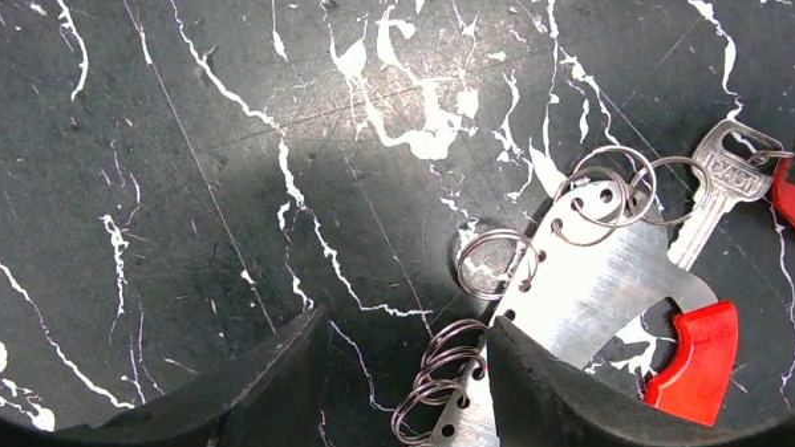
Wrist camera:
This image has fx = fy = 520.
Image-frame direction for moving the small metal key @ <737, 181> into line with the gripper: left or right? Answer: left
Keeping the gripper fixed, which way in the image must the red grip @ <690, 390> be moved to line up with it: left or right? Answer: left
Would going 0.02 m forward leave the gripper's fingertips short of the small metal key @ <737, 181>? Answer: Yes
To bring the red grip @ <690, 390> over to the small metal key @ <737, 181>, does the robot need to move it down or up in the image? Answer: up
